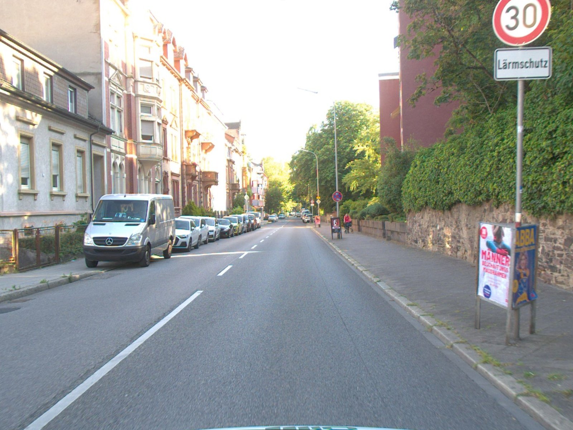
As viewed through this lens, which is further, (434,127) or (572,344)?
(434,127)

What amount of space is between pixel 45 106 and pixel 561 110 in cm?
1937

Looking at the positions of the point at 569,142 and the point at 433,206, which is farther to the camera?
the point at 433,206

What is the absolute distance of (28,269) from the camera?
17357 mm

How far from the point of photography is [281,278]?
13953mm

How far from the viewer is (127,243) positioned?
17828 millimetres

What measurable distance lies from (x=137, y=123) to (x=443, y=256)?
2501 cm

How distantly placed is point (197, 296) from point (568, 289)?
6590mm

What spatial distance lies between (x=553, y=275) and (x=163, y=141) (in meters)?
32.1

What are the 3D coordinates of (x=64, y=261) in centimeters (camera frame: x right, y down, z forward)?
(-763, 152, 1981)

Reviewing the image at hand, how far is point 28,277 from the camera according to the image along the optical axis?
50.3ft

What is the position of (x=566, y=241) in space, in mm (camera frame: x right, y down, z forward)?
(4900, 440, 10176)

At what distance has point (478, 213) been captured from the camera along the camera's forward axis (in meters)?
15.1

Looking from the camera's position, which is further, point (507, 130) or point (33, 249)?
point (33, 249)

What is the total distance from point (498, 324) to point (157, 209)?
1457cm

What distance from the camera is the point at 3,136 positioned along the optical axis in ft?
66.8

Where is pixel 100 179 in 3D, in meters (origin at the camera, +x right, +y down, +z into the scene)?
(-10.08, -1.83, 31.27)

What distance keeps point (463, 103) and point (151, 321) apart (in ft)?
41.0

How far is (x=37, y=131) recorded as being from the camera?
23.1 meters

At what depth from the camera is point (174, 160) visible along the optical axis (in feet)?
161

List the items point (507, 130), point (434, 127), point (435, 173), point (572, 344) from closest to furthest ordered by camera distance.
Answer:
point (572, 344), point (507, 130), point (435, 173), point (434, 127)

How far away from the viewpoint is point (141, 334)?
297 inches

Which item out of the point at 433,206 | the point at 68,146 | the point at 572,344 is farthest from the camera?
the point at 68,146
